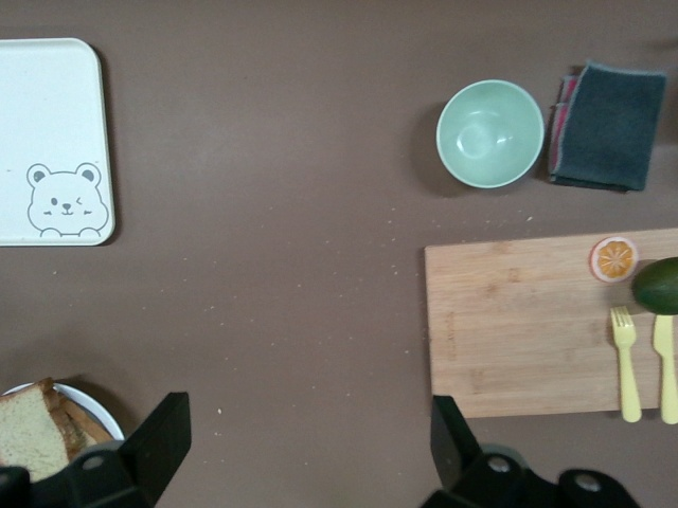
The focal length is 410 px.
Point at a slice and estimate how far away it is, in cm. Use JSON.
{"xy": [38, 436], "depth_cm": 55.4}
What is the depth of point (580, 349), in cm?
53.2
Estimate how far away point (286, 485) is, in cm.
60.3
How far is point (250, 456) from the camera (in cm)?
60.0
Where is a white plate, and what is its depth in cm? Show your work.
Pixel: (55, 171)
Opposite edges: (57, 39), (57, 245)
Apparent span = 245 − 39 = 206 px
Physical span ≈ 27.2 cm
Distance = focal length × physical span / apparent span = 410 × 27.2 / 206 = 54.1 cm
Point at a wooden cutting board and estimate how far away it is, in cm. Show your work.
Pixel: (521, 328)
Opposite edges: (551, 238), (560, 412)
Apparent span = √((560 − 551)² + (412 − 238)²) = 174 px
Physical span ≈ 23.5 cm
Distance = focal length × physical span / apparent span = 410 × 23.5 / 174 = 55.4 cm
